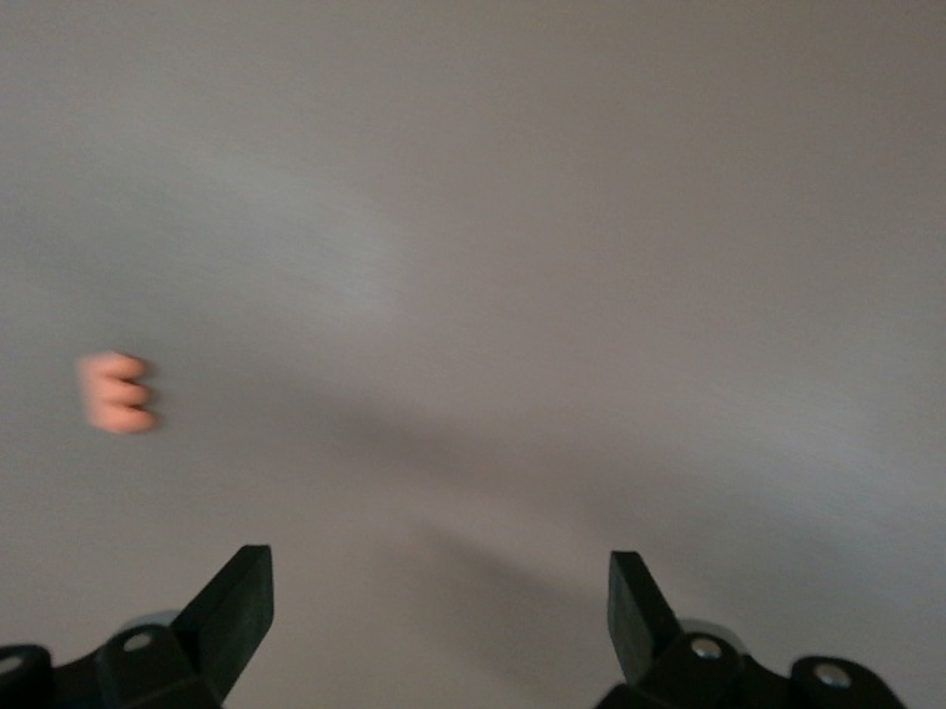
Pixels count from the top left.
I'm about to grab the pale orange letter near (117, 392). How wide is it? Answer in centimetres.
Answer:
3.0 cm
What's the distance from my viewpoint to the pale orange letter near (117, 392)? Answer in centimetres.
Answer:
24.5 cm
